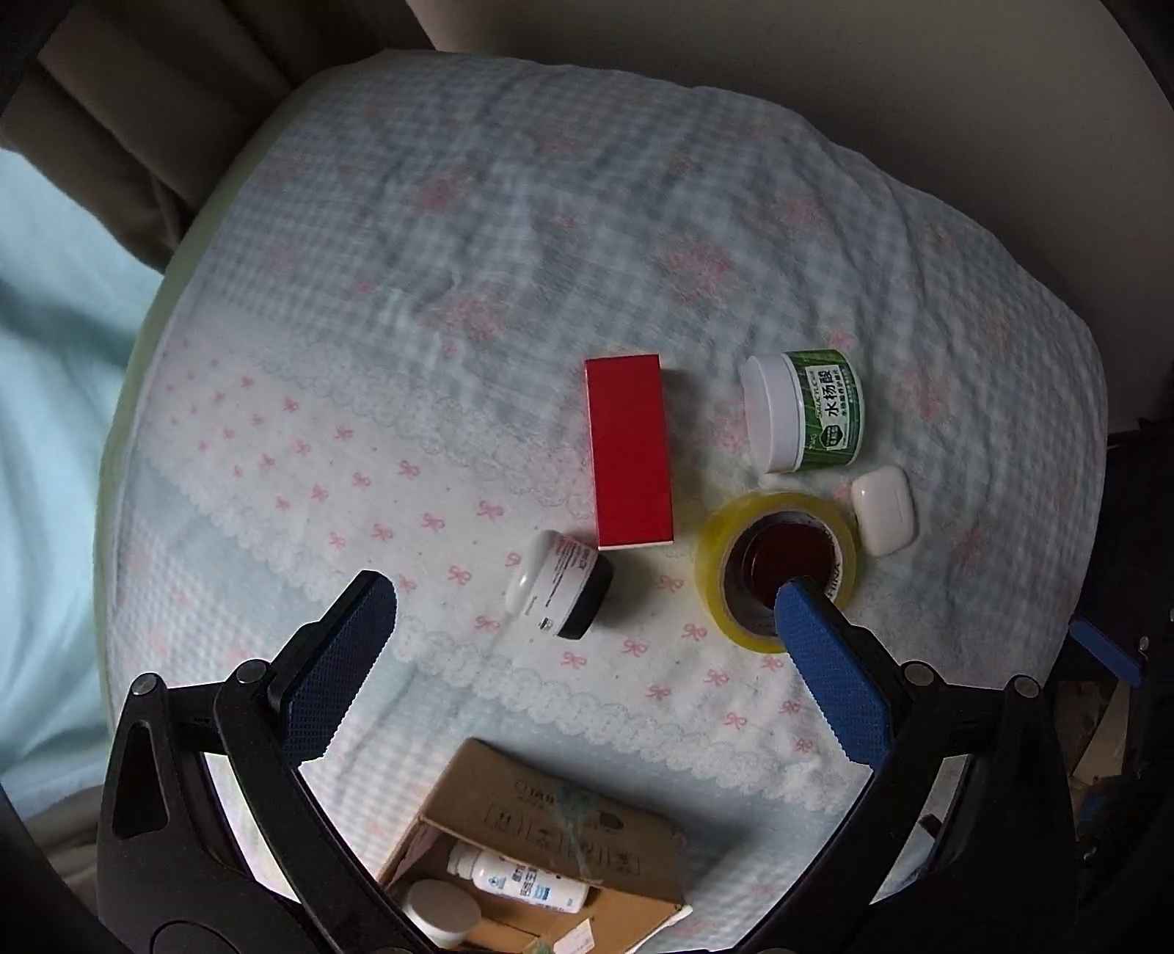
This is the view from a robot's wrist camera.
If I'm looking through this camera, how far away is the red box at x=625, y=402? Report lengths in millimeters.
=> 240
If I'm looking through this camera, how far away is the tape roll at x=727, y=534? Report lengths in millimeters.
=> 233
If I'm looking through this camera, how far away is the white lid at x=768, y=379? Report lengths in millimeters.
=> 218
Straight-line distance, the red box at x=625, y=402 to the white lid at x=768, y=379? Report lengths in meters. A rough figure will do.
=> 0.08
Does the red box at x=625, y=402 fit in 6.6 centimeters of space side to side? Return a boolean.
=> True
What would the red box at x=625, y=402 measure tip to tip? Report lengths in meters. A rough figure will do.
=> 0.10
